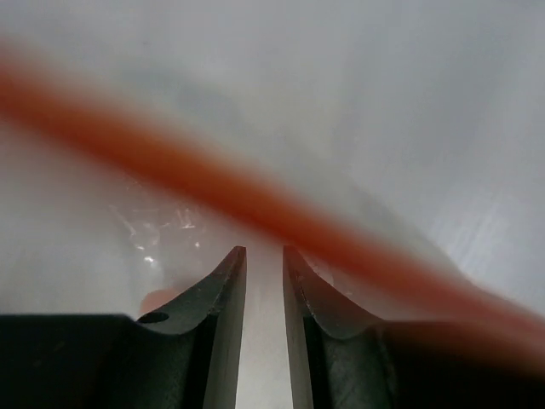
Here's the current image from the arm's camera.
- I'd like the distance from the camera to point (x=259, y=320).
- 25.1 centimeters.
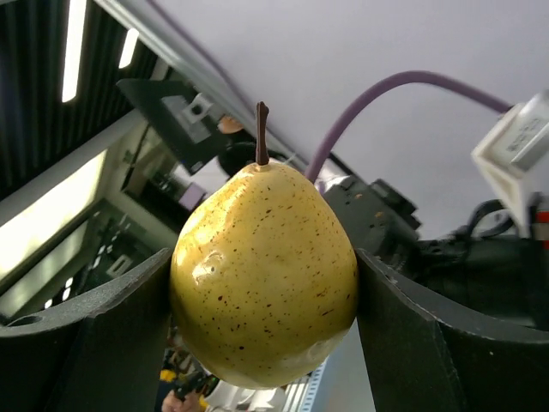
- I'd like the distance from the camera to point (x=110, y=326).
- 7.9 centimeters.
